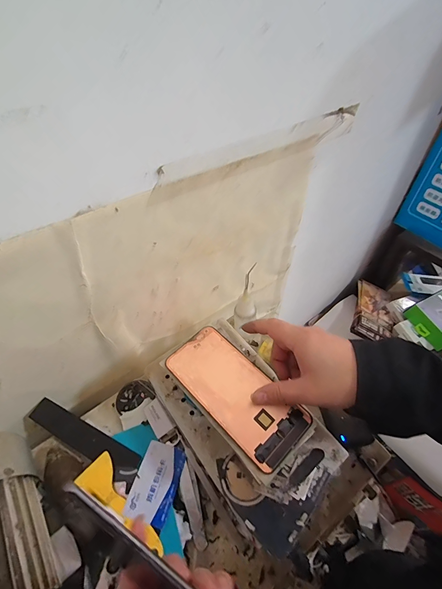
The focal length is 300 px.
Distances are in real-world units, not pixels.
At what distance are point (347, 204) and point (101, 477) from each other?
0.983 meters

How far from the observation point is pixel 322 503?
371 mm

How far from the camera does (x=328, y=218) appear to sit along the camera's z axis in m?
1.048

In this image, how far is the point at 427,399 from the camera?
0.837ft

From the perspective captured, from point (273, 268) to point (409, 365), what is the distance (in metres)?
0.417

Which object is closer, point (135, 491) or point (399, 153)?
point (135, 491)

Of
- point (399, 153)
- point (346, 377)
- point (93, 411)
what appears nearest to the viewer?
point (346, 377)

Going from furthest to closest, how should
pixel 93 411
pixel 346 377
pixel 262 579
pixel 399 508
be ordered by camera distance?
pixel 399 508 > pixel 93 411 > pixel 262 579 > pixel 346 377

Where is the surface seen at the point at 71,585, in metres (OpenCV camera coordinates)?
(-0.165, 0.320, 0.332)

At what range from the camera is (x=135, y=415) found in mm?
431

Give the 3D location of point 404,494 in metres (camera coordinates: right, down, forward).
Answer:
(0.632, 0.686, 1.027)

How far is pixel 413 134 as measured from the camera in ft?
2.459

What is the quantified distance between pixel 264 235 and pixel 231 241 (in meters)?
0.079

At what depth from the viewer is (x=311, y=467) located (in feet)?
1.073

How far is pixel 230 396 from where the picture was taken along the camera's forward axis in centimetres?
32.4

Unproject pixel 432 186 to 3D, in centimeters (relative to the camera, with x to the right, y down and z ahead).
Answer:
(57.1, -29.2, 80.5)

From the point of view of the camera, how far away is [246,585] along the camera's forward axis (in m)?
0.332

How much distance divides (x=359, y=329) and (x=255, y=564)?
0.713 metres

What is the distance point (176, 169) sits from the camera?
0.372 m

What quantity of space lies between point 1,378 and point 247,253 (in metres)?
0.414

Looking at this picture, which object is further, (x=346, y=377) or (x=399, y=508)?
(x=399, y=508)

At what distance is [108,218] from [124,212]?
2.1cm

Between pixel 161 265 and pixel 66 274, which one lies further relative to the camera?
pixel 161 265
